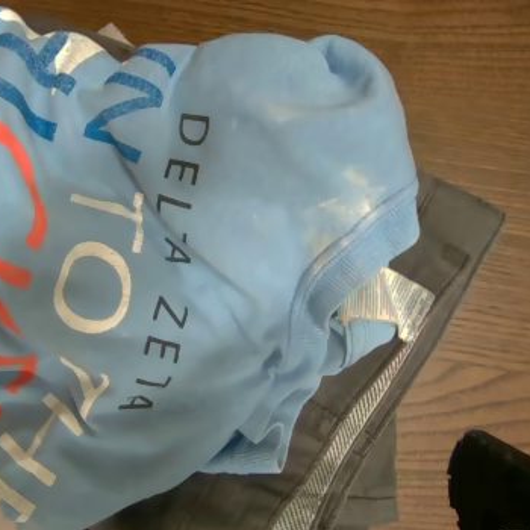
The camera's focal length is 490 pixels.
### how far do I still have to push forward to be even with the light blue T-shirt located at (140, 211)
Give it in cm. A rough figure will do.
12 centimeters.

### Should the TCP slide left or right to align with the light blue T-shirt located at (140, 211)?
Left.

